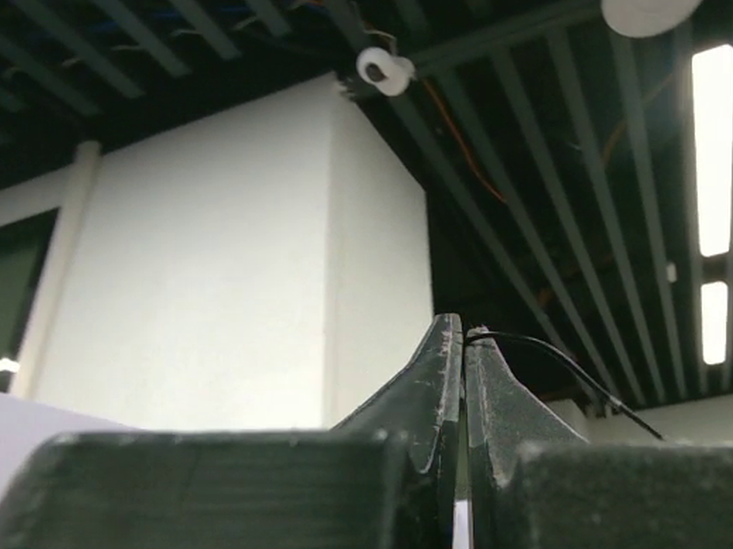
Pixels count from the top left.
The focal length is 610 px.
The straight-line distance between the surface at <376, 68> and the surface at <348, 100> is 0.21 m.
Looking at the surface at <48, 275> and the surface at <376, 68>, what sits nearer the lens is the surface at <376, 68>.
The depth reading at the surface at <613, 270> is 2.57 m.
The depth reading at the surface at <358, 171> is 1.61 m.
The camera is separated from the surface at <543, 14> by 1.40 m.
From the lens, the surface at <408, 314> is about 1.63 m away.
